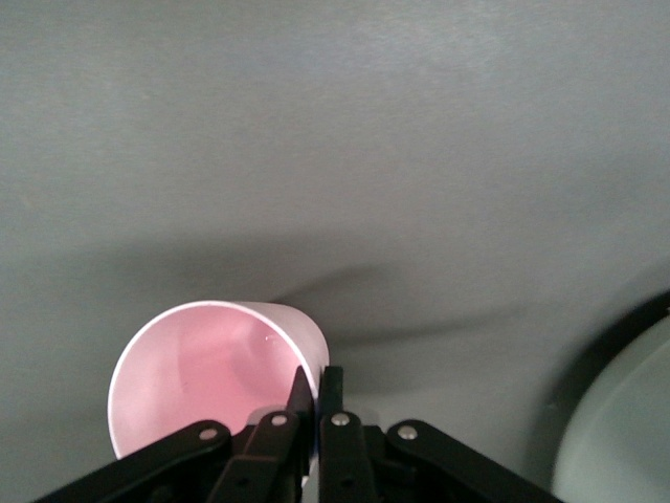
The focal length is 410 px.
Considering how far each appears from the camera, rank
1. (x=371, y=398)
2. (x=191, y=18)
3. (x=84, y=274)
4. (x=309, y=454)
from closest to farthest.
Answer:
(x=309, y=454) → (x=191, y=18) → (x=84, y=274) → (x=371, y=398)

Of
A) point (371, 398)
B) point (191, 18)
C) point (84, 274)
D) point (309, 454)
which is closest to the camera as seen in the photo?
point (309, 454)

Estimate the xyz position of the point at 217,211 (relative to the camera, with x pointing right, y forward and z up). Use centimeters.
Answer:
(-6.0, 20.1, 2.1)

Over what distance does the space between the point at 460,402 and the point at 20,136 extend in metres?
0.265

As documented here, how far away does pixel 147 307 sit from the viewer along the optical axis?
0.212m

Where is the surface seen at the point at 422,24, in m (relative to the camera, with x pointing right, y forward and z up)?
(0.039, 0.184, 0.104)

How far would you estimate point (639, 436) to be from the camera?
18.0cm

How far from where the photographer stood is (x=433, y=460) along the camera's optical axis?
99 mm

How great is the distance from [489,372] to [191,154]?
0.197 metres

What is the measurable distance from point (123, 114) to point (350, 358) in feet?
0.549

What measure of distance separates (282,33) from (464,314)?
0.167 meters

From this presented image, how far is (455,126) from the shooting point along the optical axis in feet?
0.640

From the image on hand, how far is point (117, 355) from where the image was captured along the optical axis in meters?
0.218

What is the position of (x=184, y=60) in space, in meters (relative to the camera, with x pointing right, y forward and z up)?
(-0.070, 0.184, 0.088)

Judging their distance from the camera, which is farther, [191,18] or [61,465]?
[61,465]

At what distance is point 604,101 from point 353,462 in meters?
0.202

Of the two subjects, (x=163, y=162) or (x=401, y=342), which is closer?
(x=163, y=162)

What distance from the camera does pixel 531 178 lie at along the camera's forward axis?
20.2 cm

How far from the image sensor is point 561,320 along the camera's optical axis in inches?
8.71

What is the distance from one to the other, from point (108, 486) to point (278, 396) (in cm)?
13.0

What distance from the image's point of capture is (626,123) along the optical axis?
197 millimetres

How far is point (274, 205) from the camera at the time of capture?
0.202 m

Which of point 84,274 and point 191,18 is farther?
point 84,274
